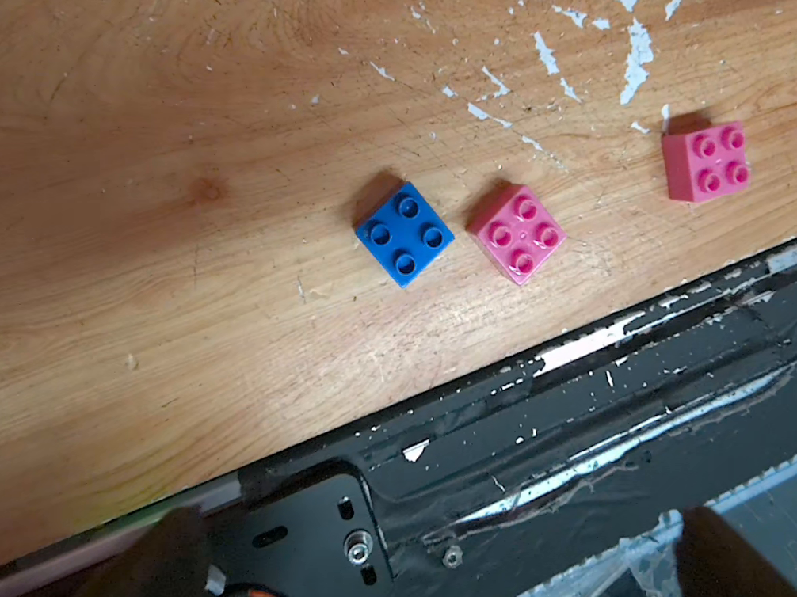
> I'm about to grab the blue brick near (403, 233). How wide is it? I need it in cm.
3.1 centimetres
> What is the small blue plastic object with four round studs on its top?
Brick
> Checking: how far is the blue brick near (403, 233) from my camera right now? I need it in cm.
22.9 centimetres
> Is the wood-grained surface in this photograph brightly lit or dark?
Bright
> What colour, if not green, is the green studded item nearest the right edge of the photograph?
Pink
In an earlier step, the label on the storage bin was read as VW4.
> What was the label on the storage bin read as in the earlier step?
The label on the storage bin was read as VW4.
